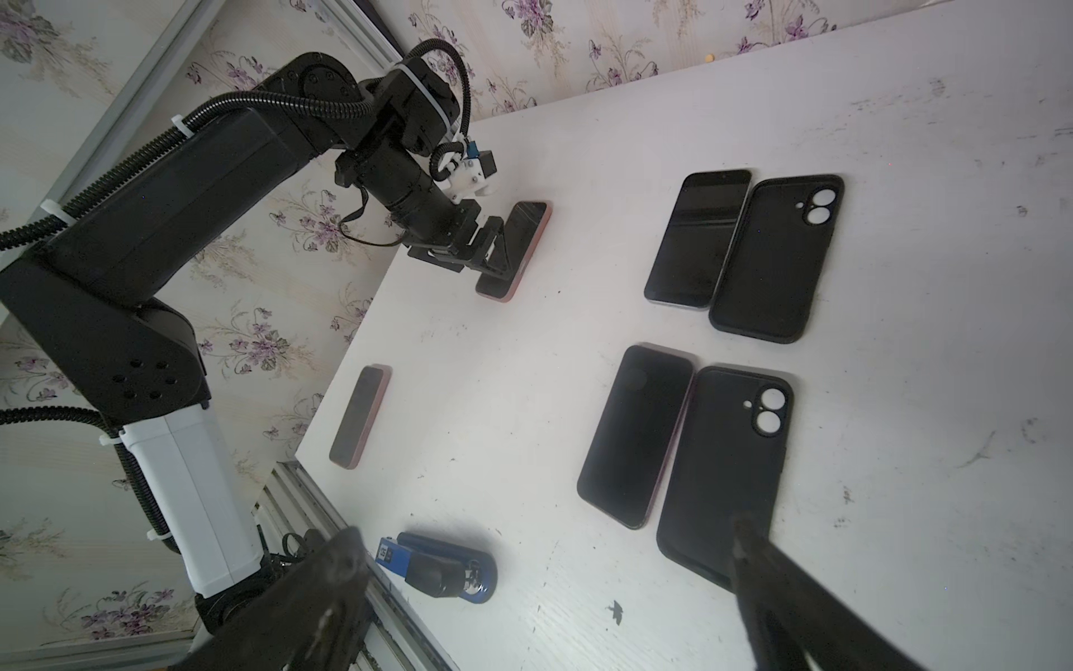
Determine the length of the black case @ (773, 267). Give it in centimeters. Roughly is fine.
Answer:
About 16 centimeters
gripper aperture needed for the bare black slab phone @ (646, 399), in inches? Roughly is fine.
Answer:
About 3 inches
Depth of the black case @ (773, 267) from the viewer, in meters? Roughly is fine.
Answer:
About 0.33 meters
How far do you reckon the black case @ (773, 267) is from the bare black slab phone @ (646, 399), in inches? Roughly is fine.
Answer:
About 6 inches
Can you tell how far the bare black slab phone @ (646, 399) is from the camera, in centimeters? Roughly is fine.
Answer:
About 35 centimeters
